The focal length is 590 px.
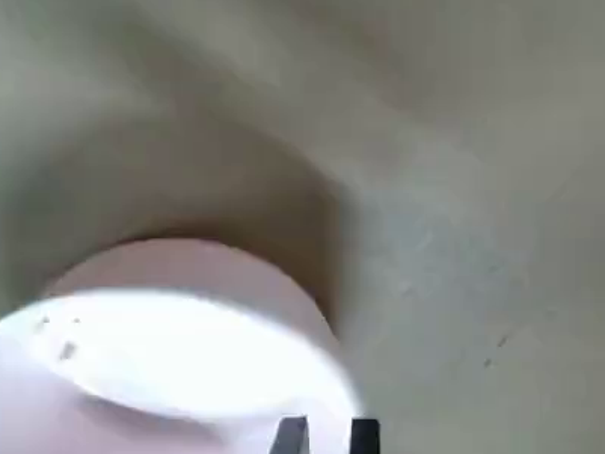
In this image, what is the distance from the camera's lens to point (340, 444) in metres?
0.172

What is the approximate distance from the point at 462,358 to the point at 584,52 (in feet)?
0.378

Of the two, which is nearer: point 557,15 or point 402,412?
point 557,15

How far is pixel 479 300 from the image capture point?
195 mm

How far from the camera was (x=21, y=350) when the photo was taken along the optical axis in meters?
0.173

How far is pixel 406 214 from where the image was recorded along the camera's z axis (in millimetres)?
177

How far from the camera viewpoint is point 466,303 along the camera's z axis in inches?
7.73

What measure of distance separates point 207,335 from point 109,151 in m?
0.063

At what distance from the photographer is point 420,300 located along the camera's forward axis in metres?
0.196

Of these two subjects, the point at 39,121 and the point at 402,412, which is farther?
the point at 402,412

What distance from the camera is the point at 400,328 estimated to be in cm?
20.3

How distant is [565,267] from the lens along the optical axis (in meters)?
0.187

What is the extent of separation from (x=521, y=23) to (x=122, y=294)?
0.118 m

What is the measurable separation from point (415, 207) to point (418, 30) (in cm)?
5.3

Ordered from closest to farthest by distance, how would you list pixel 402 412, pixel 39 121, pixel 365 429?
pixel 365 429 < pixel 39 121 < pixel 402 412

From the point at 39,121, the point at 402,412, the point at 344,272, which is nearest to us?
the point at 39,121

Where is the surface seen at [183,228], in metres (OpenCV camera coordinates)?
(-0.035, 0.001, 0.181)

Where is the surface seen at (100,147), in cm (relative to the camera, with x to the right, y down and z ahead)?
(-5.5, -2.2, 16.7)

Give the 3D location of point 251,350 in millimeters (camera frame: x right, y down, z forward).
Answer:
(-16, 40, 190)

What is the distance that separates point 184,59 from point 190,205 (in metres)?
0.044

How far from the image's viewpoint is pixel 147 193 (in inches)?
6.89

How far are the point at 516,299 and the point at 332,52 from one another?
10.6cm

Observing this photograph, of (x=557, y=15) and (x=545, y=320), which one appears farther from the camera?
(x=545, y=320)
